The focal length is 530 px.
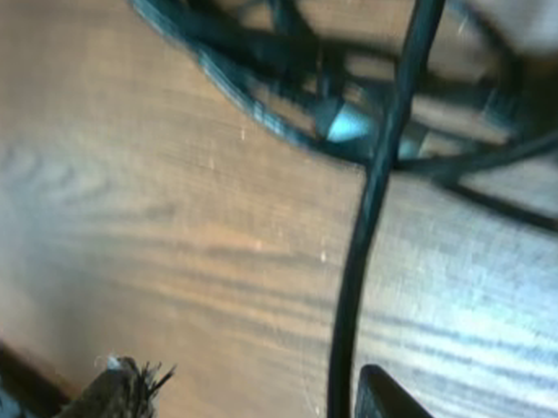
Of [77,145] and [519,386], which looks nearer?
[519,386]

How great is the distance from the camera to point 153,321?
0.991ft

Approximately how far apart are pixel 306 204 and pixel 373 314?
5.1 cm

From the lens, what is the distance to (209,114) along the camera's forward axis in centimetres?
22.2

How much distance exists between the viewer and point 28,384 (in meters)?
0.431

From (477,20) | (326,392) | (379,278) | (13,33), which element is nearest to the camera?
(477,20)

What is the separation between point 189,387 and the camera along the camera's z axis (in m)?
0.305

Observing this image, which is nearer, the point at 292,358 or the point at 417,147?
the point at 417,147

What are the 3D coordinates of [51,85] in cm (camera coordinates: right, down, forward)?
(-12.4, -6.7, 28.0)

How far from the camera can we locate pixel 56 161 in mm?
302

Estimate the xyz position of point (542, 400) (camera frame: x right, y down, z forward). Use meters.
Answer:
(0.089, 0.065, 0.183)

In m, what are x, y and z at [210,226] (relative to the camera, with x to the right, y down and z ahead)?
(-0.032, 0.008, 0.247)

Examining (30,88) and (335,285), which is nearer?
(335,285)

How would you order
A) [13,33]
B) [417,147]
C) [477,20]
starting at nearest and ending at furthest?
[477,20] → [417,147] → [13,33]

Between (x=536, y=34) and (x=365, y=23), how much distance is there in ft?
0.167

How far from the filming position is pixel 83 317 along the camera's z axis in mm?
350

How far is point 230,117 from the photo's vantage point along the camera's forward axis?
8.54 inches

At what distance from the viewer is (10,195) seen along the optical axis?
0.350 meters

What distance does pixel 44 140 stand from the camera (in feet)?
0.988

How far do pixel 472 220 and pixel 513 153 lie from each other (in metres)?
0.026

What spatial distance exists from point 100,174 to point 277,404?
0.151 meters

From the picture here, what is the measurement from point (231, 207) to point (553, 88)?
5.29 inches

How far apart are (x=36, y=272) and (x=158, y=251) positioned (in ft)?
0.467
